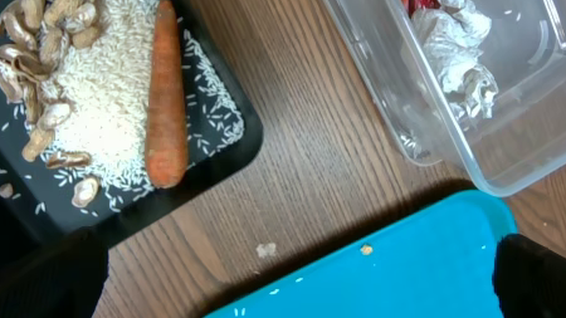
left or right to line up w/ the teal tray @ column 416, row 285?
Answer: Right
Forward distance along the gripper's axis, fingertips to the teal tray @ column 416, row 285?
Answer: 17.9 centimeters
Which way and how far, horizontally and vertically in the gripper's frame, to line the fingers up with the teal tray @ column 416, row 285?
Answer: 9.9 centimeters right; 22.5 centimeters down
